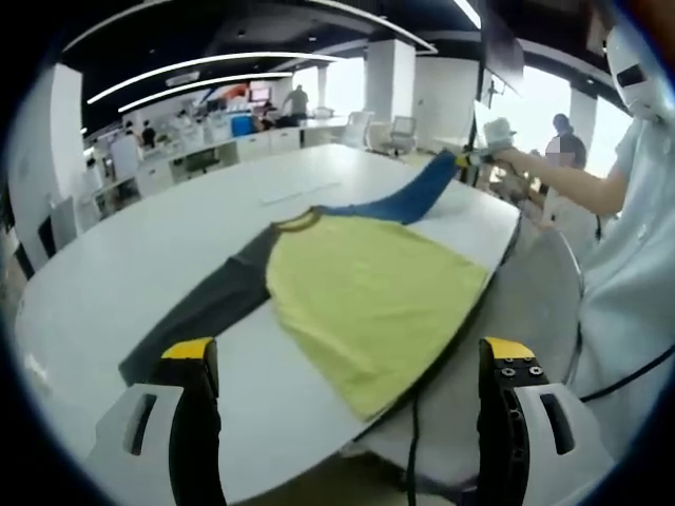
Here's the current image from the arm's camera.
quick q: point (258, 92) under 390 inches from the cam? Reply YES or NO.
YES.

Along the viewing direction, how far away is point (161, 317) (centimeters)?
Looks like 27.9 centimeters.

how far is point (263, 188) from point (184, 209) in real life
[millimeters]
Roughly 303 millimeters in a straight line.

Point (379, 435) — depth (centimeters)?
Its depth is about 17.9 centimeters.

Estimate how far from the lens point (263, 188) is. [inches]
Around 29.0 inches.

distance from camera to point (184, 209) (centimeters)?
Looks like 61.9 centimeters.

